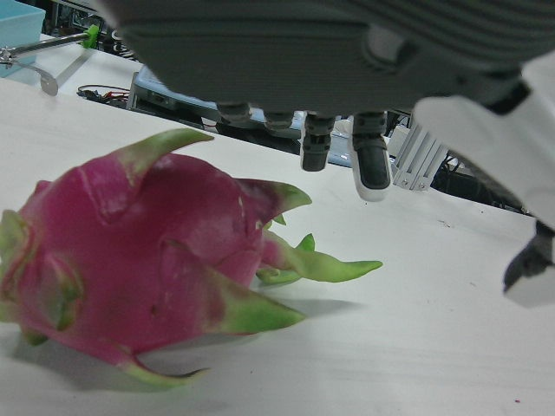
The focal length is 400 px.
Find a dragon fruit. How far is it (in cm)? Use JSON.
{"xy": [133, 255], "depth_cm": 16.0}
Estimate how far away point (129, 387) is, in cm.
19.7
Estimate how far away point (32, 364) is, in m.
0.191
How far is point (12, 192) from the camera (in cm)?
29.8
